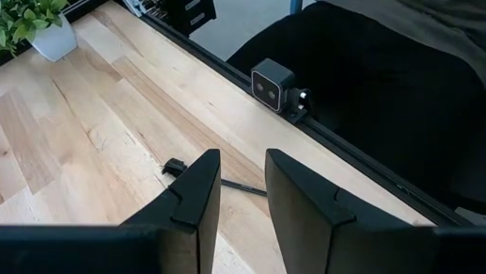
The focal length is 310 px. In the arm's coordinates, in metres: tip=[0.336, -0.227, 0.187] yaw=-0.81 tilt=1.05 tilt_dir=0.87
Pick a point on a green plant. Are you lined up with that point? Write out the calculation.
Green plant: pixel (18, 13)
Spot straight below the gripper: below the image
Offset right in the image ≈ -0.308 m
Offset up in the image ≈ 0.311 m
Image right, in the arm's axes = (cos(yaw), sin(yaw)) = (cos(-0.81), sin(-0.81)) = (0.689, -0.724)
Image up, in the arm's axes = (-sin(yaw), cos(yaw)) = (0.724, 0.689)
Move = offset right × image right + offset up × image up = -0.308 × (0.689, -0.724) + 0.311 × (0.724, 0.689) = (0.013, 0.437) m
New position = tip + move = (0.336, -0.227) + (0.013, 0.437) = (0.349, 0.210) m
Distance to move = √(0.013² + 0.437²) = 0.437 m
Lined up (within 0.02 m)? 0.437 ≥ 0.02, so no
